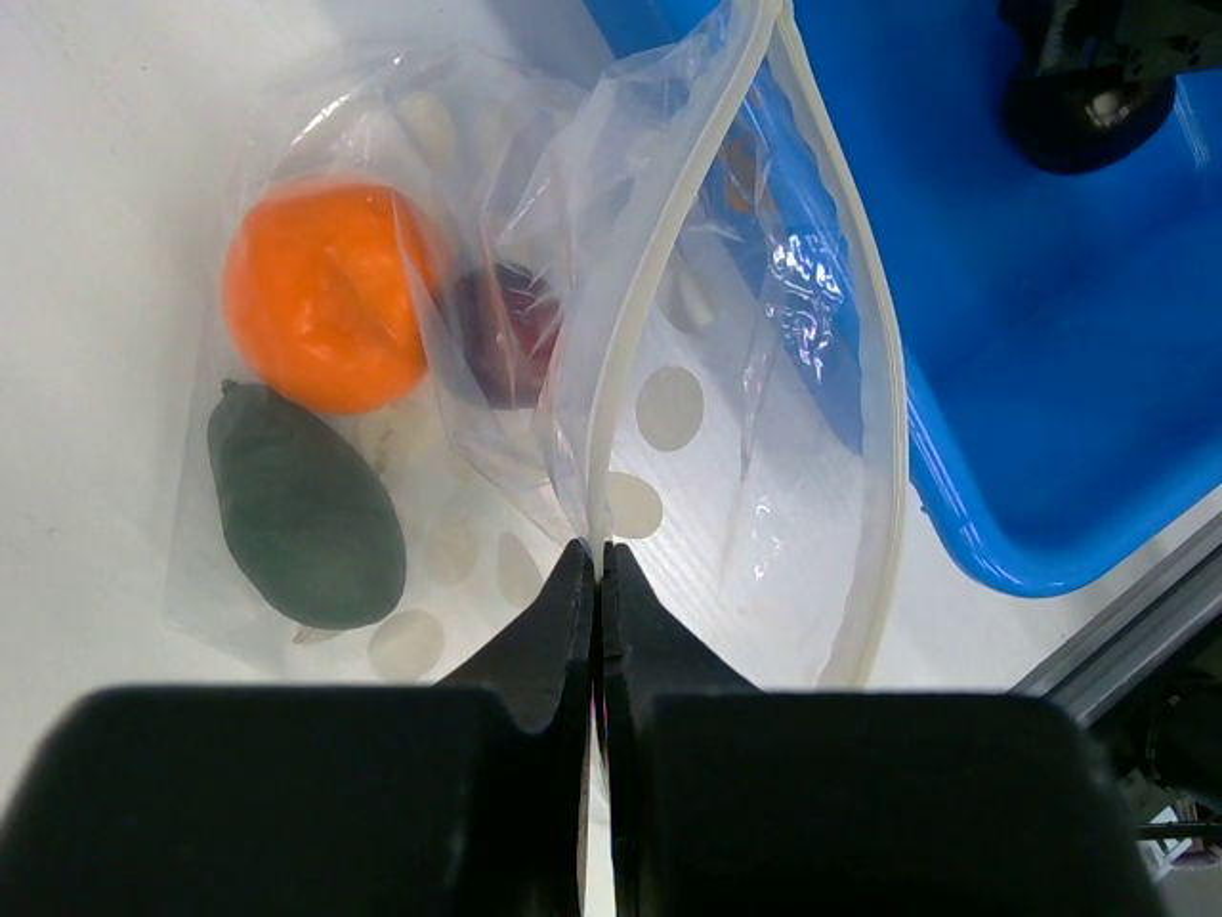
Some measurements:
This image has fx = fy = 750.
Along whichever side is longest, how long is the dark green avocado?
~0.109 metres
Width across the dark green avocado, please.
~0.064 metres
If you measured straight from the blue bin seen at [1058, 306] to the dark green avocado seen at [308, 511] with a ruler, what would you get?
~0.362 metres
